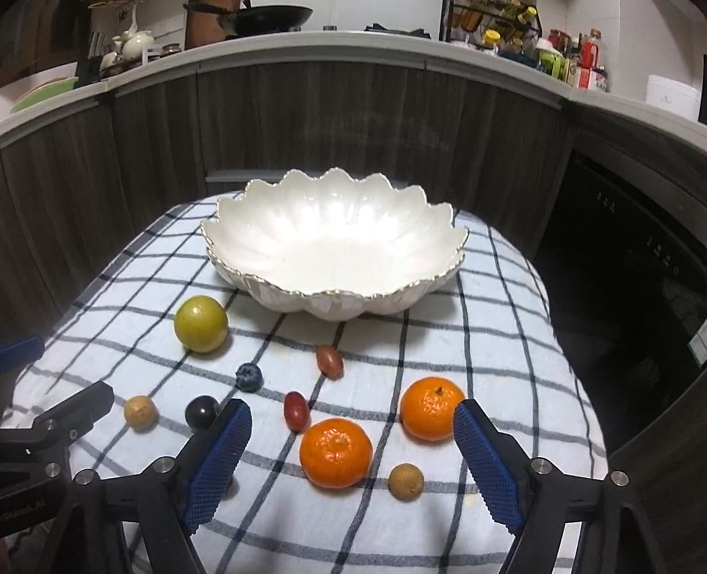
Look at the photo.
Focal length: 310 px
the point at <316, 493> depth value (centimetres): 15.8
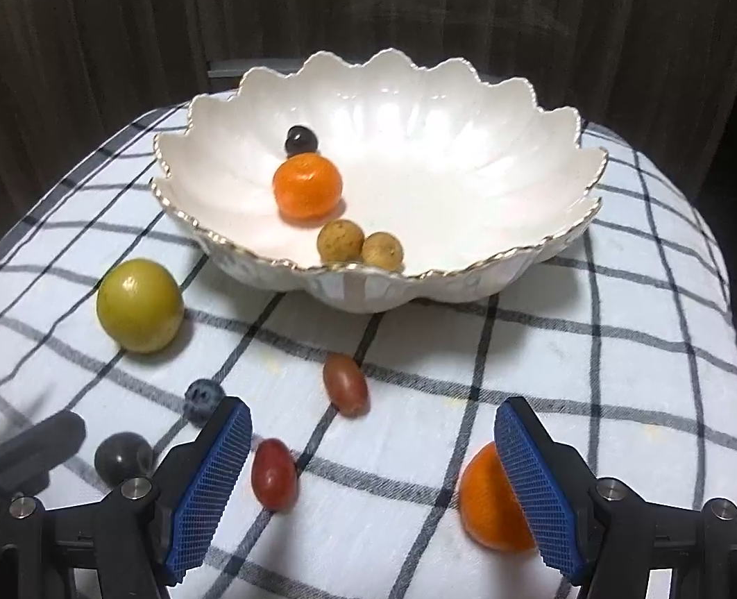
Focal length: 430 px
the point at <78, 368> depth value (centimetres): 19.8
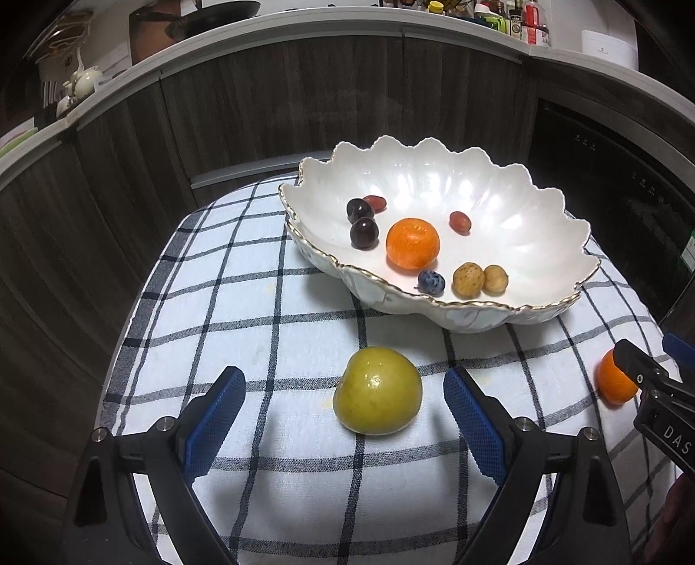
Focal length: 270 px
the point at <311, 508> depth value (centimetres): 10.9
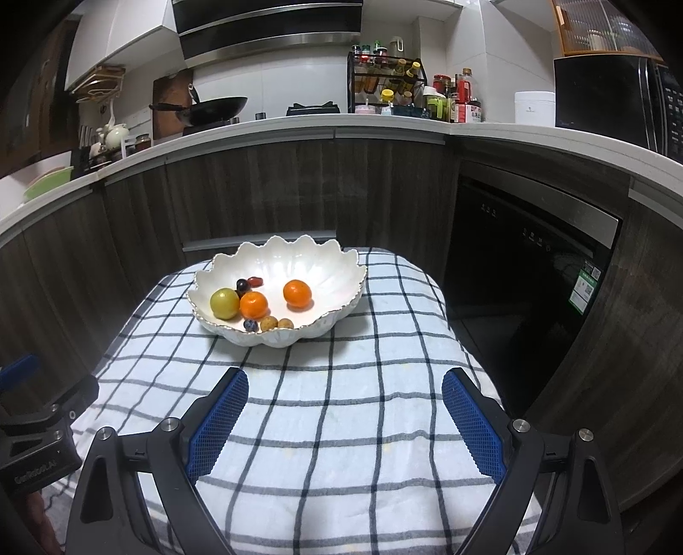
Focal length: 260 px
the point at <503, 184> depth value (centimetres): 50.9
